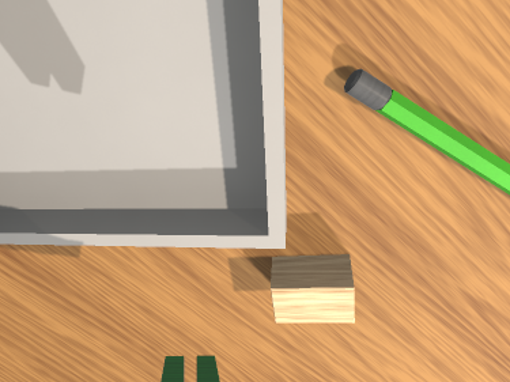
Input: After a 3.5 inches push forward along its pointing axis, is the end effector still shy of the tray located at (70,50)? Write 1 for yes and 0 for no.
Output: 0
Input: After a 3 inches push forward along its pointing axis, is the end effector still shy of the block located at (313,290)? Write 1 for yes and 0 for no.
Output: 0
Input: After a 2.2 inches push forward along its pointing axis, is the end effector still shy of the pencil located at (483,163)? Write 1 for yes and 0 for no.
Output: 0
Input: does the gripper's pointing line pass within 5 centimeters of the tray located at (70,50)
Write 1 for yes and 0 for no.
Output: 0
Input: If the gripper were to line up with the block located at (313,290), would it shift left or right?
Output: Right
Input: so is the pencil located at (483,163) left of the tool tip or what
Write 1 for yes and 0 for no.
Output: 0
